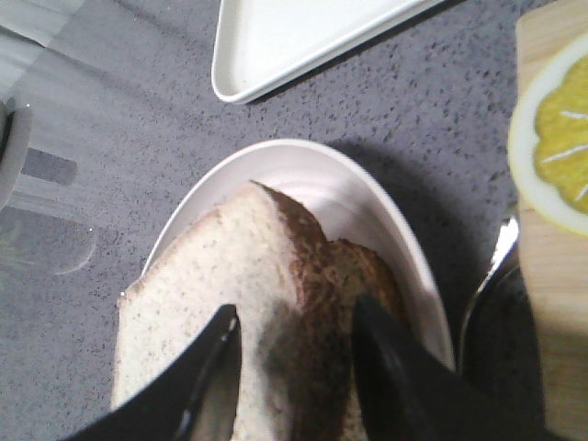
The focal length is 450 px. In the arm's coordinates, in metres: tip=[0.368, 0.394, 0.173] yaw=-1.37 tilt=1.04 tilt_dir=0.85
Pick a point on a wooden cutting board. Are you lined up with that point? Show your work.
Wooden cutting board: at (554, 254)
Where the gripper would land if it went straight down: (302, 334)
Error right in the picture ≈ 0.052 m
Error up in the picture ≈ 0.016 m
Picture right, in the arm's axes = (cos(yaw), sin(yaw)) = (cos(-1.37), sin(-1.37)) = (0.199, -0.980)
Picture up, in the arm's axes = (-sin(yaw), cos(yaw)) = (0.980, 0.199)
Move = error right × picture right + error up × picture up = 0.052 × (0.199, -0.980) + 0.016 × (0.980, 0.199) = (0.026, -0.048) m
New position = tip + move = (0.368, 0.394) + (0.026, -0.048) = (0.394, 0.346) m
Distance to move = √(0.026² + (-0.048)²) = 0.055 m
Lined up (within 0.02 m)? 0.055 ≥ 0.02, so no
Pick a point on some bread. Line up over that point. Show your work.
Bread: at (258, 254)
Where the gripper would land if it went straight down: (302, 334)
Error right in the picture ≈ -0.011 m
Error up in the picture ≈ 0.023 m
Picture right, in the arm's axes = (cos(yaw), sin(yaw)) = (cos(-1.37), sin(-1.37)) = (0.199, -0.980)
Picture up, in the arm's axes = (-sin(yaw), cos(yaw)) = (0.980, 0.199)
Move = error right × picture right + error up × picture up = -0.011 × (0.199, -0.980) + 0.023 × (0.980, 0.199) = (0.020, 0.015) m
New position = tip + move = (0.368, 0.394) + (0.020, 0.015) = (0.388, 0.409) m
Distance to move = √(0.020² + 0.015²) = 0.025 m
Lined up before the move (within 0.02 m)? 0.025 ≥ 0.02, so no
